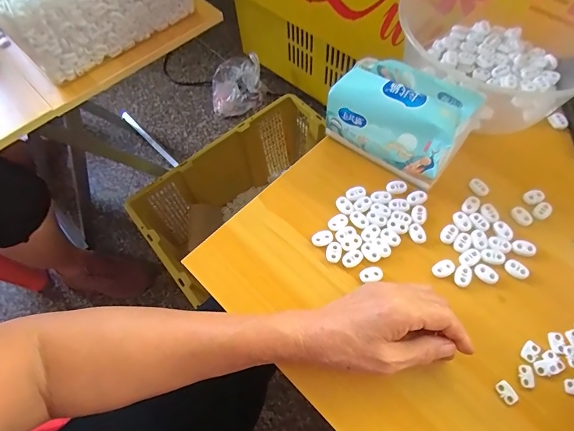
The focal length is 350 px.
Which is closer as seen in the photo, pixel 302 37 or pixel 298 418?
pixel 298 418

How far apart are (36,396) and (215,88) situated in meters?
1.076

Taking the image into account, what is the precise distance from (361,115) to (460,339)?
0.237 meters

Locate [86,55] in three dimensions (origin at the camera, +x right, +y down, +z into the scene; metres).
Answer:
(-0.280, -0.224, 0.503)

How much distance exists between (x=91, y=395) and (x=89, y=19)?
17.84 inches

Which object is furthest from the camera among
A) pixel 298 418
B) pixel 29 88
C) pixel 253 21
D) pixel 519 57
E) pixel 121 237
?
pixel 253 21

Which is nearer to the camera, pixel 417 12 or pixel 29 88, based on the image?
pixel 29 88

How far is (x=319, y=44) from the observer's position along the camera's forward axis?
3.229 feet

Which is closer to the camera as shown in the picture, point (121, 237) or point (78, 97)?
point (78, 97)

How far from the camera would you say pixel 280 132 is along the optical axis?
920 mm

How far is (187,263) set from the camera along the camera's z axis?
0.378 m

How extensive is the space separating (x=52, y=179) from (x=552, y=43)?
4.099ft

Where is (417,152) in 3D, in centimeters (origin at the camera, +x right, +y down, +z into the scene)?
(13.8, -6.6, 37.5)

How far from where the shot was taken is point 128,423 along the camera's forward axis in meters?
0.420

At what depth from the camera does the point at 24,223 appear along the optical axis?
60.0 cm

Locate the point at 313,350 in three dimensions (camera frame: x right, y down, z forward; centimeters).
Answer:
(2.2, 11.1, 28.7)

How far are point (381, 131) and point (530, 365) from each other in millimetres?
262

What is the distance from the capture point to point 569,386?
0.303 metres

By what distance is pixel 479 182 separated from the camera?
397mm

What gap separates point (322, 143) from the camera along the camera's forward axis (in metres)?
0.445

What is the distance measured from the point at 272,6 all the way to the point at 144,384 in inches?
62.27

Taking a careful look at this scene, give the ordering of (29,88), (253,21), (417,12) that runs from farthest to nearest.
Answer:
(253,21), (417,12), (29,88)

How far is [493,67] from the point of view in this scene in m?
0.468
